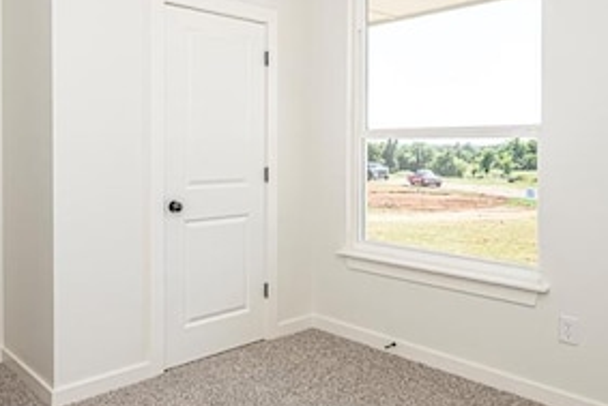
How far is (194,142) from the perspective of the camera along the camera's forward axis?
3.31 meters

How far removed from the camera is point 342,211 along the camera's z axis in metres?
3.89

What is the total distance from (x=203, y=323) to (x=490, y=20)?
7.50 feet

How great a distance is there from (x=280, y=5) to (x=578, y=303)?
235cm

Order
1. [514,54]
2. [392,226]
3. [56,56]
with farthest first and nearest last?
[392,226]
[514,54]
[56,56]

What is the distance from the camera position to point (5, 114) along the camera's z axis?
310cm

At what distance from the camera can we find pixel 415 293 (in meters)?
3.52

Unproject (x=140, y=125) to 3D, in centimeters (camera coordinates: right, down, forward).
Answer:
(-86, -41, 302)

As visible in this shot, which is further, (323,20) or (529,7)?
(323,20)

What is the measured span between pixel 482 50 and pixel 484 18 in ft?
0.57

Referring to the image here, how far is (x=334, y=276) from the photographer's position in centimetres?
397

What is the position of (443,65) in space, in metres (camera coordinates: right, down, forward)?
(0.77, -0.79, 3.42)

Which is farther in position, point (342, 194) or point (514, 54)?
point (342, 194)

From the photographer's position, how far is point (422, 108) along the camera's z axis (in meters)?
3.53

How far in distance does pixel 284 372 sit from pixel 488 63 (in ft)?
6.45

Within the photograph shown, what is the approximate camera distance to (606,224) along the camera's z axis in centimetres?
279

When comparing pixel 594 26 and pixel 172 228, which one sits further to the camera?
pixel 172 228

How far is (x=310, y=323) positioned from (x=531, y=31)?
88.3 inches

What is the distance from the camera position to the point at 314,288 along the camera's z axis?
13.4ft

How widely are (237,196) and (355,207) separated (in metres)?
0.78

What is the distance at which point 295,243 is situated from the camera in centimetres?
401

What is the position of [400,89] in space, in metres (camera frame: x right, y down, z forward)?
(0.56, -0.70, 3.63)

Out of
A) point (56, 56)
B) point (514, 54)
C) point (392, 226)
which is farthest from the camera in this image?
point (392, 226)
